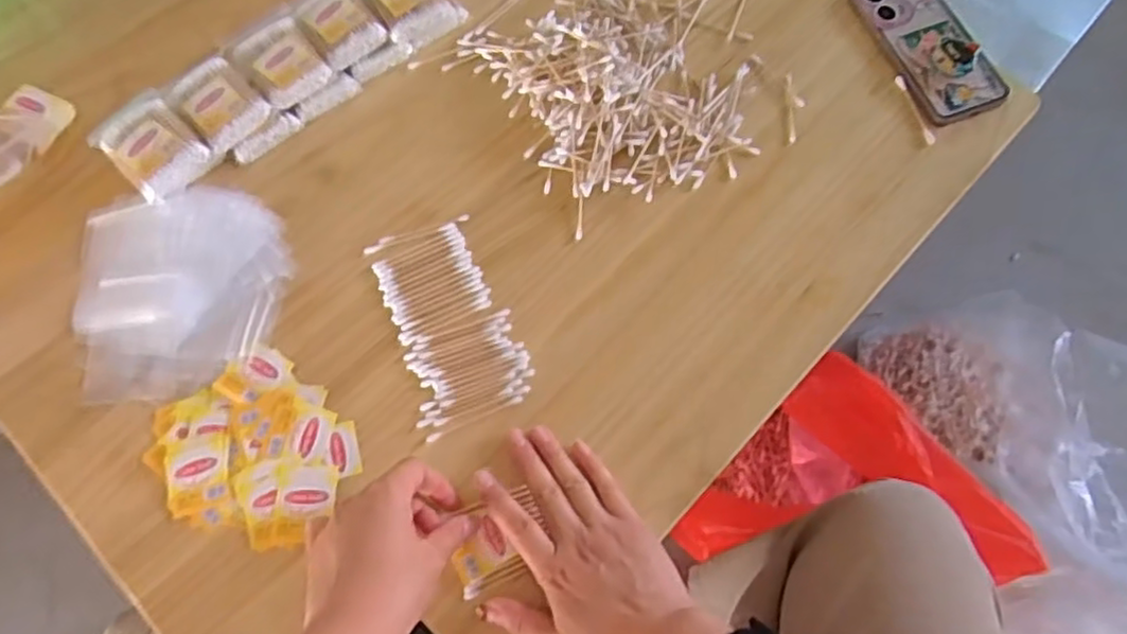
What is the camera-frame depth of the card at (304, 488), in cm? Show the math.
Opposite edges: (277, 490), (337, 490)
Physical span parallel to the image plane: about 4.1 cm
Apparent span = 337 - 277 = 60 px
Focal length: about 740 px
Depth = focal length * physical span / apparent span = 740 * 4.1 / 60 = 50.6 cm
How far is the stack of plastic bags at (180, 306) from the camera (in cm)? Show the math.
Opposite edges: (80, 273), (292, 273)
Physical span parallel to the image plane: about 15.7 cm
Apparent span = 292 - 80 = 212 px
Depth = focal length * physical span / apparent span = 740 * 15.7 / 212 = 54.8 cm
